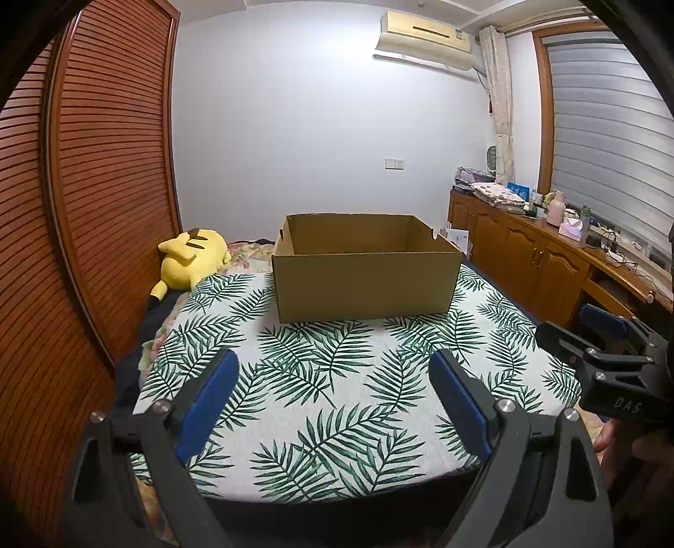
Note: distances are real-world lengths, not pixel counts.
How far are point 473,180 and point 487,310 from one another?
6.296ft

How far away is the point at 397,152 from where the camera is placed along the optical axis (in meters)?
1.995

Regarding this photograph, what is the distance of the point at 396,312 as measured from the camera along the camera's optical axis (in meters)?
0.442

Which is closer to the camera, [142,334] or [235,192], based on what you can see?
[142,334]

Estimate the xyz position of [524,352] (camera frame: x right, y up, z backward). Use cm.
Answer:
(32.7, -12.5, -34.7)

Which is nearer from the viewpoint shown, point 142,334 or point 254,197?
point 142,334

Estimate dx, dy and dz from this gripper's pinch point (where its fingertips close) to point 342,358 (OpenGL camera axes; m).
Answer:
(0.011, -0.078, -0.228)

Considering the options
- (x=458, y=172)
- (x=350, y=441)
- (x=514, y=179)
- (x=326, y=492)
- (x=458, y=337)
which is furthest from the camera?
(x=458, y=172)

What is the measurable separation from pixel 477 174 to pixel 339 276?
213.0cm

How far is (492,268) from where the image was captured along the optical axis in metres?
1.735

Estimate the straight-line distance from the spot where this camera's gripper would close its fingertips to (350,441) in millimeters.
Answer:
181

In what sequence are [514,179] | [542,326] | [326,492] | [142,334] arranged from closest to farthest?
[542,326] < [326,492] < [142,334] < [514,179]

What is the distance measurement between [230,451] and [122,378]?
1.856ft

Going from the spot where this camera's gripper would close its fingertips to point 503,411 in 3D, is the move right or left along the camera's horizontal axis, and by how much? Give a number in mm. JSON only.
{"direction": "right", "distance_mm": 57}

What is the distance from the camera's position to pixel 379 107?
1787 mm

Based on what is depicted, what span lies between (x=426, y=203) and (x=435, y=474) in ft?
7.814

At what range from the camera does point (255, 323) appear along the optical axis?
16.78 inches

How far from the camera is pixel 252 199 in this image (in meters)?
2.039

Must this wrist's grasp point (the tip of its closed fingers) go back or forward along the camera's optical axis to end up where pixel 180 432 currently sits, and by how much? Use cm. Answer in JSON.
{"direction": "back", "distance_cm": 6.8}

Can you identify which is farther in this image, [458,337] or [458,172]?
[458,172]

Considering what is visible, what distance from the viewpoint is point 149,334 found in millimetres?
656

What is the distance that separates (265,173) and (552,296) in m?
2.254

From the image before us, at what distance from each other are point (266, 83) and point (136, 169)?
1448mm

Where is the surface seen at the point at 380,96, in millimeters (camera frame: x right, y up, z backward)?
(375, 1522, -1733)

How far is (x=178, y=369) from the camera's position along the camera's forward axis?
31.5 cm

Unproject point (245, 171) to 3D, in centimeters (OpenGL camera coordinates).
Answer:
(-73.8, 89.0, -191.4)

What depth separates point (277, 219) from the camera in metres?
2.162
